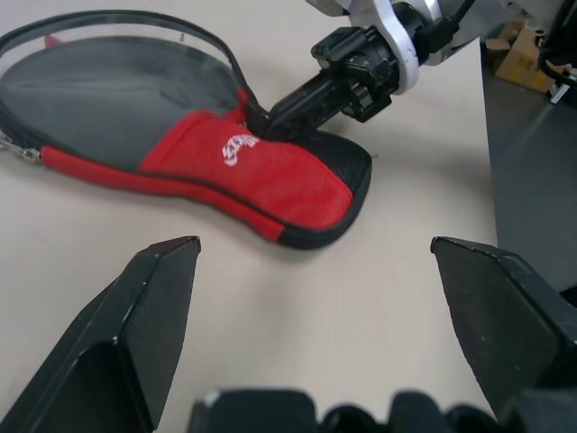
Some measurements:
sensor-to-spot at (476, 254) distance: 8.2 cm
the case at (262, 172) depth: 23.1 cm
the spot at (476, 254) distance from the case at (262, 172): 16.6 cm
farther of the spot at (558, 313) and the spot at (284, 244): the spot at (284, 244)
